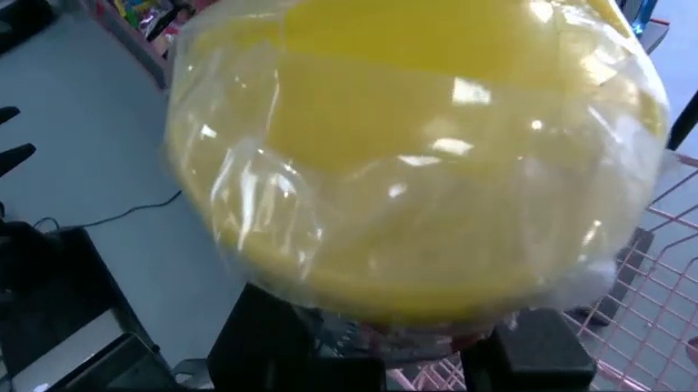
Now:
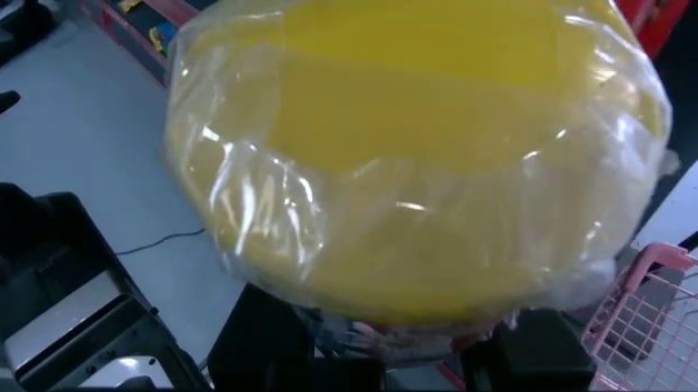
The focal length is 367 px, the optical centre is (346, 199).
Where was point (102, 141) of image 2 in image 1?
[84, 122]
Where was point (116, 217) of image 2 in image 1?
[87, 191]
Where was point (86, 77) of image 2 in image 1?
[76, 63]
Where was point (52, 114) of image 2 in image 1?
[41, 98]
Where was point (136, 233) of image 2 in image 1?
[104, 207]
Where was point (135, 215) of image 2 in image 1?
[105, 190]
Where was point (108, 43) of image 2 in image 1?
[101, 33]
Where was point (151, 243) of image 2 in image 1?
[118, 216]
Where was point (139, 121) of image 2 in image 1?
[120, 102]
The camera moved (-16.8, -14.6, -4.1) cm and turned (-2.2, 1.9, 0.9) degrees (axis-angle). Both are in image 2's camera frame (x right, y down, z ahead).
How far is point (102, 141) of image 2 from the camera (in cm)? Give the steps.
Same point in image 1: (84, 122)
Lens distortion: small
Corrected for the turn = (84, 122) rotated by (2.2, -1.9, -0.9) degrees = (61, 109)
Parallax in x = 61 − 102 = -41 px
Pixels from centre = 61 − 346 = -285 px
Depth = (focal length × move right − pixels from centre × move ahead) ÷ parallax = (367 × (-16.8) − (-285) × (-4.1)) ÷ (-41) = (-6165.6 − 1168.5) ÷ (-41) = -7334.1 ÷ (-41) = 178.9 cm
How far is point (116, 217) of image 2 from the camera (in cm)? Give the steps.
Same point in image 1: (87, 191)
Lens distortion: small
Corrected for the turn = (87, 191) rotated by (2.2, -1.9, -0.9) degrees = (68, 181)
Parallax in x = 68 − 116 = -48 px
Pixels from centre = 68 − 346 = -278 px
Depth = (focal length × move right − pixels from centre × move ahead) ÷ parallax = (367 × (-16.8) − (-278) × (-4.1)) ÷ (-48) = (-6165.6 − 1139.8) ÷ (-48) = -7305.4 ÷ (-48) = 152.2 cm
